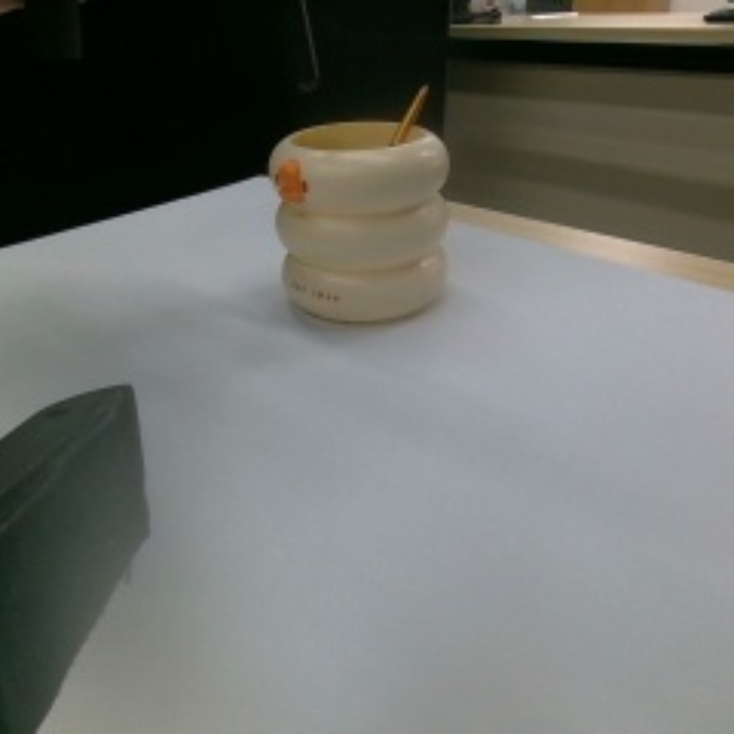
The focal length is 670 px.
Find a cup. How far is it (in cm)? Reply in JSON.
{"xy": [359, 221], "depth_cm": 35.5}
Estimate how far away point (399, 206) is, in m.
0.355
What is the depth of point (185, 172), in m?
1.007
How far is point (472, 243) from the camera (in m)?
0.497
